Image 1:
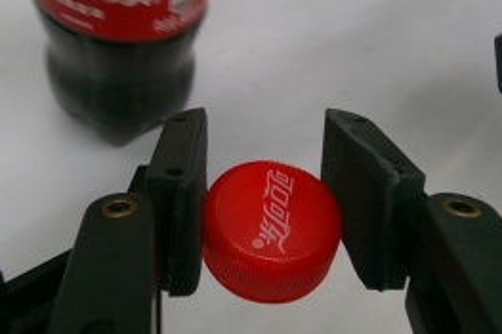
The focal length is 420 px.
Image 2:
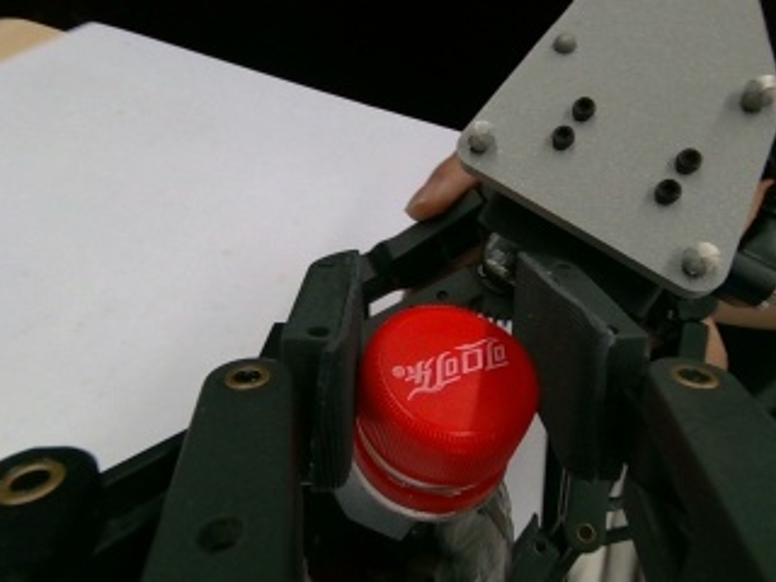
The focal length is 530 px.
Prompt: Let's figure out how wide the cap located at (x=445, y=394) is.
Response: 0.029 metres

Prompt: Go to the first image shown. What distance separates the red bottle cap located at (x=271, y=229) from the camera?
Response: 0.086 metres

